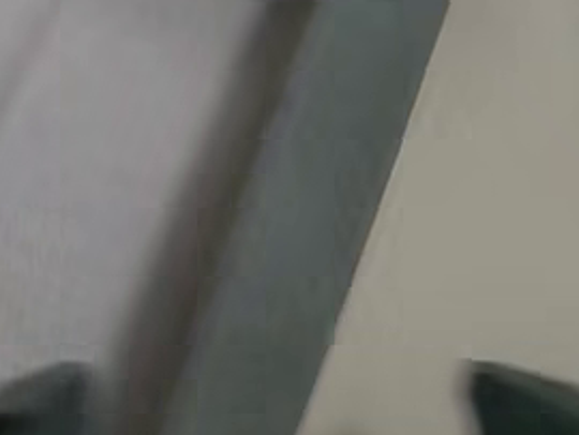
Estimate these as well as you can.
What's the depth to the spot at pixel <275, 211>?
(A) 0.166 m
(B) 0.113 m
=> (B) 0.113 m
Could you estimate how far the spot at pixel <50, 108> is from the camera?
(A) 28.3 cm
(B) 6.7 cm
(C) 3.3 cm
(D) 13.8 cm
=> (D) 13.8 cm
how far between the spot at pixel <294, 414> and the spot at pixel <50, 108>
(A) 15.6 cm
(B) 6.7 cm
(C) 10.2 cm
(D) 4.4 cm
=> (B) 6.7 cm
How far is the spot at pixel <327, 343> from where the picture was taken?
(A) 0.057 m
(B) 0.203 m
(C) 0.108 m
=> (C) 0.108 m
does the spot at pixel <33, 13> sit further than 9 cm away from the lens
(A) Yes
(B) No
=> (A) Yes
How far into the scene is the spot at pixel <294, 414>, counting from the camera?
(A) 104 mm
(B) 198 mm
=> (A) 104 mm
